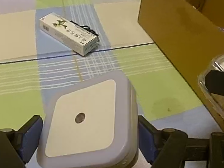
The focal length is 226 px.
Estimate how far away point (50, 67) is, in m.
0.399
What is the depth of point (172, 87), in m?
0.376
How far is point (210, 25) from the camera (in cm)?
29.3
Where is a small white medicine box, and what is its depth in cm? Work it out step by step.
Position in the image: (69, 32)
Edges: (62, 43), (74, 23)
Span in the image = √((74 - 62)² + (43 - 23)²) = 23 px
Actual span ≈ 4.7 cm
Distance from the camera = focal length · actual span / span in the image = 226 · 4.7 / 23 = 46.2 cm
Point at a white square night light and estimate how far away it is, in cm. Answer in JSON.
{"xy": [87, 126], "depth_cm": 12.4}
